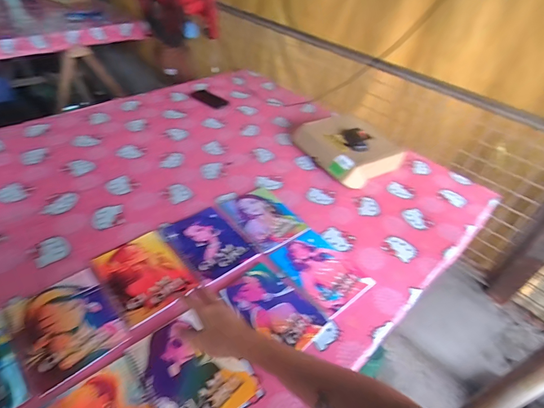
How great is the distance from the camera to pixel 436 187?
1.09 m

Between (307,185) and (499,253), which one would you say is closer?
(307,185)

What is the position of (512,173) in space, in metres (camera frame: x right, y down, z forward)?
(0.779, -0.099, 1.074)

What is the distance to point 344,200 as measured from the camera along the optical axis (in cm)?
97.4

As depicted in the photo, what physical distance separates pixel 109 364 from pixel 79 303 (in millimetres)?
149

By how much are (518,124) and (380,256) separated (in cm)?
66.2

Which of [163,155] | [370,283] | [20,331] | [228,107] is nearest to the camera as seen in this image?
[20,331]

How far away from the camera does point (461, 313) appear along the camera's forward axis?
1371 mm

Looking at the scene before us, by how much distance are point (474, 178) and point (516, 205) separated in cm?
15.4

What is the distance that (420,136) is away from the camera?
1.29 m

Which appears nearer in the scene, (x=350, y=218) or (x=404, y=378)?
(x=350, y=218)

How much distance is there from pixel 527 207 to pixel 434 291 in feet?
1.60

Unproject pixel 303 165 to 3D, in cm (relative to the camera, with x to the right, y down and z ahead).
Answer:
(10.3, -12.3, 107.6)

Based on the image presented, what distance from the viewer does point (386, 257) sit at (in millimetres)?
815

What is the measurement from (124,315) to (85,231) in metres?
0.28

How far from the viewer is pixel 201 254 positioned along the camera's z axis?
2.491 ft

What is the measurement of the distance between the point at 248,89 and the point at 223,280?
98.7 cm

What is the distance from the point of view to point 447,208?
1007 millimetres

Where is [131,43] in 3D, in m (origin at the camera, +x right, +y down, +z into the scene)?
(-0.956, -1.092, 2.251)

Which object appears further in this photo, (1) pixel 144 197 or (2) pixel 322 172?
(2) pixel 322 172

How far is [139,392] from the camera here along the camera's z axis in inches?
21.19

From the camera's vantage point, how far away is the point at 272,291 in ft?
2.30

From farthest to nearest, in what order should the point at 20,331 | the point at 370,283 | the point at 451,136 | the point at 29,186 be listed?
the point at 451,136, the point at 29,186, the point at 370,283, the point at 20,331
